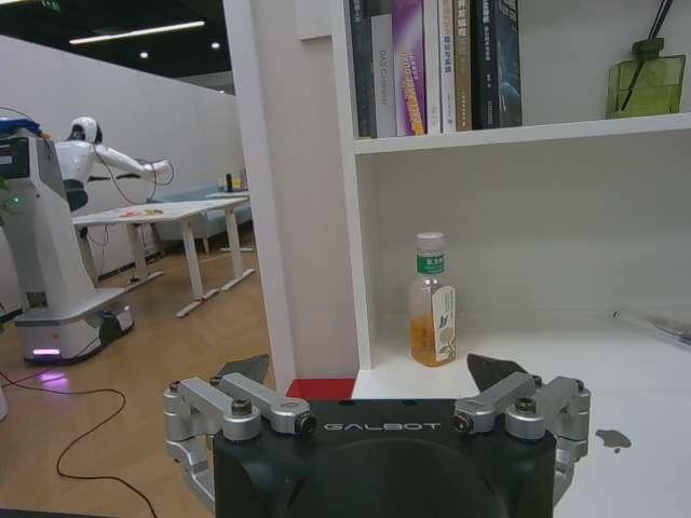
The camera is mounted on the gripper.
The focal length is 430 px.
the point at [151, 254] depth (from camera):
4.9 m.
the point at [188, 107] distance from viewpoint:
5.6 m.
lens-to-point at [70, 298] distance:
2.4 m.
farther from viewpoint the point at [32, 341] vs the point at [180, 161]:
The point at [180, 161].
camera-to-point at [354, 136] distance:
0.6 m.
